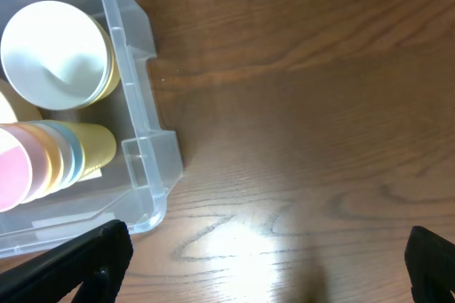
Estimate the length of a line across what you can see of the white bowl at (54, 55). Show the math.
Real size ~ 11.5 cm
Edges: (43, 1), (70, 108)
Size in pixels = sqrt((70 - 43)**2 + (108 - 1)**2) = 110 px
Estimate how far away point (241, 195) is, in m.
0.409
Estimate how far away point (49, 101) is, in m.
0.323
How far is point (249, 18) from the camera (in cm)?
38.0
